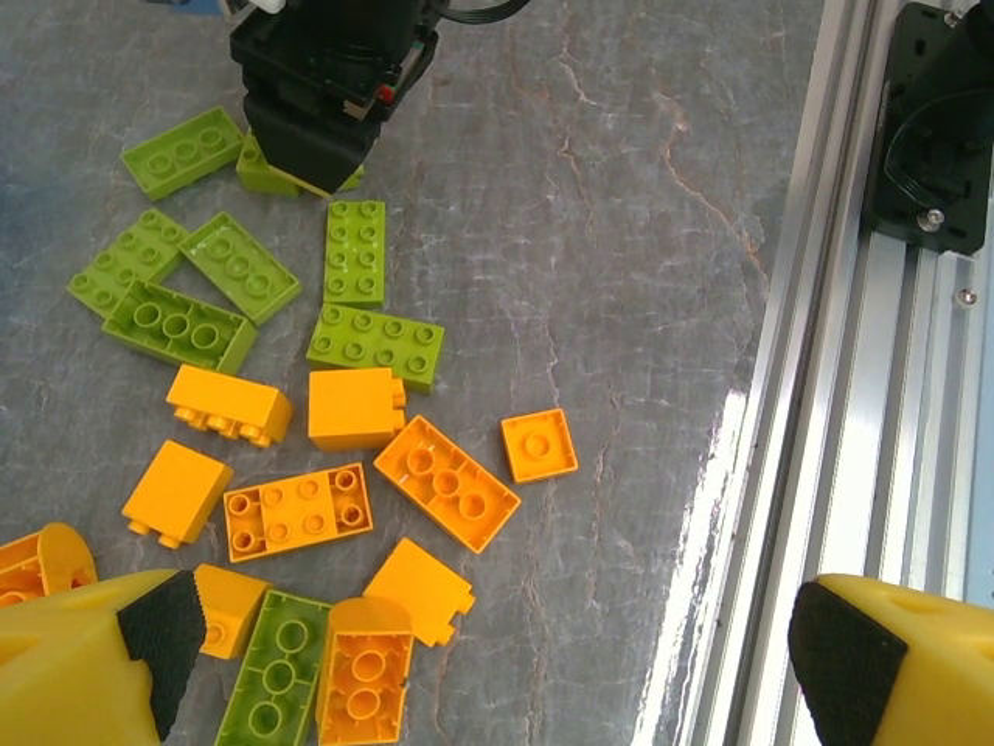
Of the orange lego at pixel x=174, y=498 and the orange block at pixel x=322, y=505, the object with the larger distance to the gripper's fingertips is the orange lego.
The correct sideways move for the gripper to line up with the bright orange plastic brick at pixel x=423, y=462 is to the left.
